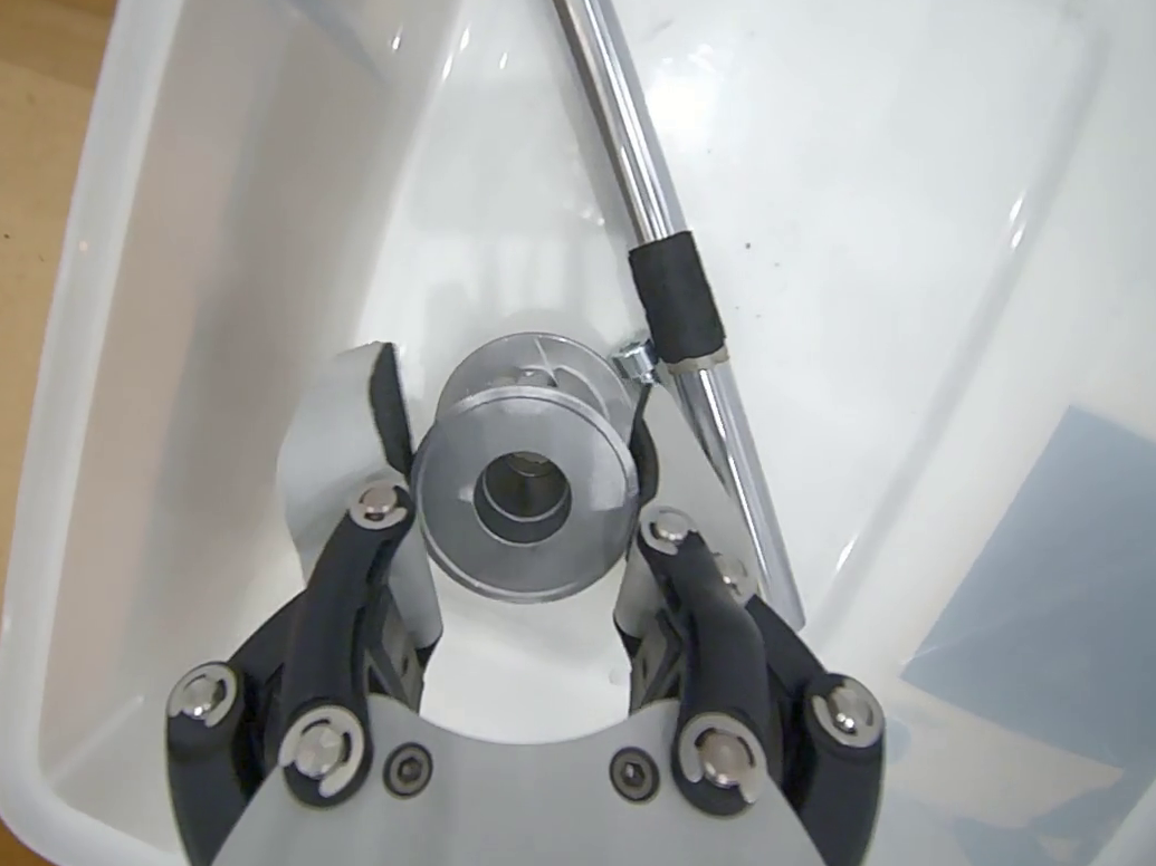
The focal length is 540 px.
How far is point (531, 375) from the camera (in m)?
0.118
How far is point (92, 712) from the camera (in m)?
0.110
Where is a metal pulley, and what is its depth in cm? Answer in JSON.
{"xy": [519, 496], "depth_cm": 11.3}
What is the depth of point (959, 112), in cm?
14.1
